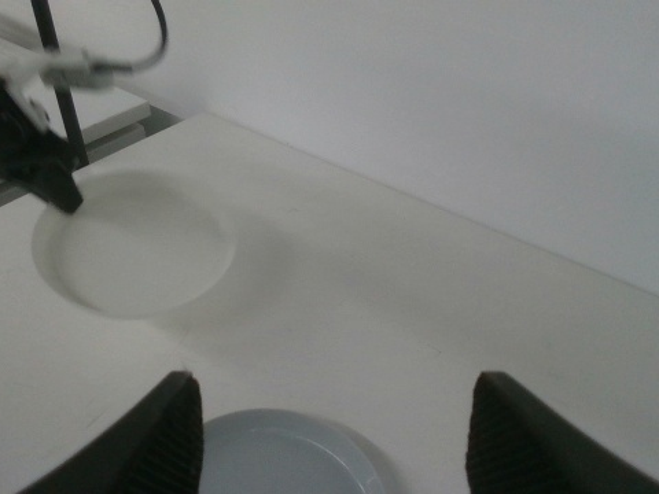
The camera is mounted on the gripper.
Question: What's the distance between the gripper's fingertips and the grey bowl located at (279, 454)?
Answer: about 0.401m

